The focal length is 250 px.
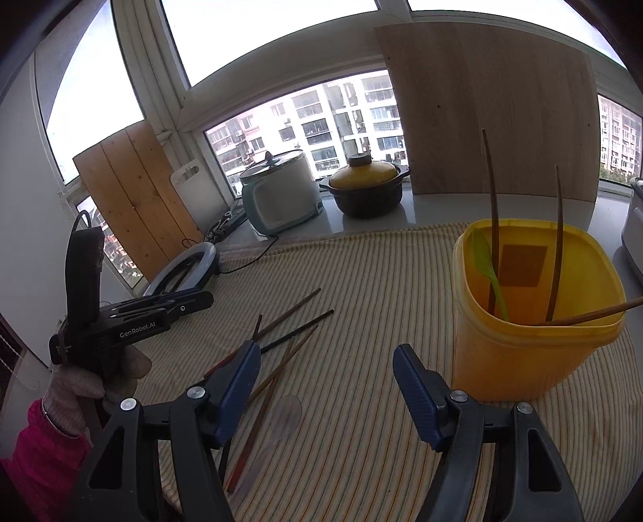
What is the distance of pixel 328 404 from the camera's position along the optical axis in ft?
0.787

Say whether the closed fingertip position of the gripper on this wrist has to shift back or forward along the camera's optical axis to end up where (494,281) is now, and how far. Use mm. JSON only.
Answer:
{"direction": "forward", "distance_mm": 39}

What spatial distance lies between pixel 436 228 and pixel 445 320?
0.197m

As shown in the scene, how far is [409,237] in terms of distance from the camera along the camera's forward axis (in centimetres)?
40.4

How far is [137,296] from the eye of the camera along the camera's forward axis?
21.00 inches

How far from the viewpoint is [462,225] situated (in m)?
0.384

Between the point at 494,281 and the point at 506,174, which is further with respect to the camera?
the point at 506,174

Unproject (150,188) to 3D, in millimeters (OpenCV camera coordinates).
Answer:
(-470, -243, 516)

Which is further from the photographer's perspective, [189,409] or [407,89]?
[407,89]

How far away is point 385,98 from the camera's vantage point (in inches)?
18.75

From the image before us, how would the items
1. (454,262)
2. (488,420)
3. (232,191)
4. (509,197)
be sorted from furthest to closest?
(232,191) > (509,197) > (454,262) > (488,420)

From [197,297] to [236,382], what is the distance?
0.183 m

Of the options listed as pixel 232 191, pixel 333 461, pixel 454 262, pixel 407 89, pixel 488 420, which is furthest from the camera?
pixel 232 191

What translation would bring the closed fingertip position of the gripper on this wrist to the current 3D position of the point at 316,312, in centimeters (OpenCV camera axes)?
(-1.1, 1.2, 21.5)

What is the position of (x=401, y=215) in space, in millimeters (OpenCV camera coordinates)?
(160, -128, 477)

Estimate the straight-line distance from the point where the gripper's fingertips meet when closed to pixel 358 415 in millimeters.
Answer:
142

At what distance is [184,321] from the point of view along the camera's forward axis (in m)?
0.413

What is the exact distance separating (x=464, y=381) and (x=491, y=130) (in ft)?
1.639

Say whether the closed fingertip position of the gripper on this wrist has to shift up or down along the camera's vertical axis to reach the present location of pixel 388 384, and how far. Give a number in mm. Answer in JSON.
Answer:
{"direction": "down", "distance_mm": 76}

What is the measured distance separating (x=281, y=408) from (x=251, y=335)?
0.425 ft

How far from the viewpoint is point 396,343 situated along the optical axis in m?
0.271

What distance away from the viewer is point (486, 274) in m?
0.171

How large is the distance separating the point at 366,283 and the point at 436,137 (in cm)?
36.2

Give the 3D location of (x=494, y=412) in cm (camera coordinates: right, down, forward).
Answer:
(6.2, 4.8, 6.3)

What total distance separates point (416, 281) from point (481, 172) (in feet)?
1.131

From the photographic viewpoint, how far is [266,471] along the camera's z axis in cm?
19.4
